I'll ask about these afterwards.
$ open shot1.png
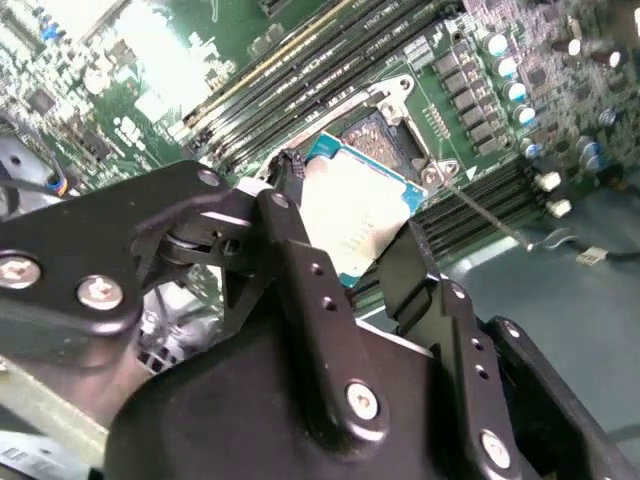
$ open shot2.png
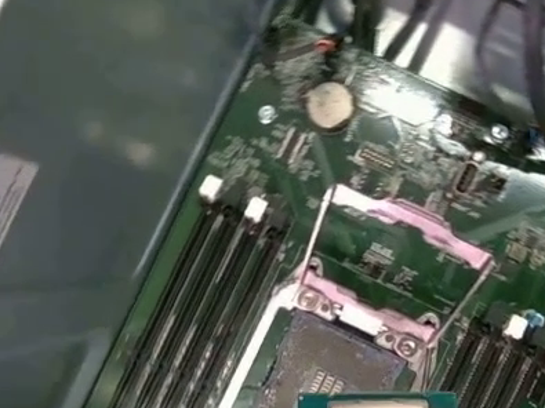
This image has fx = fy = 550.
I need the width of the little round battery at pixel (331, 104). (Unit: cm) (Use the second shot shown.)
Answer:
2.1
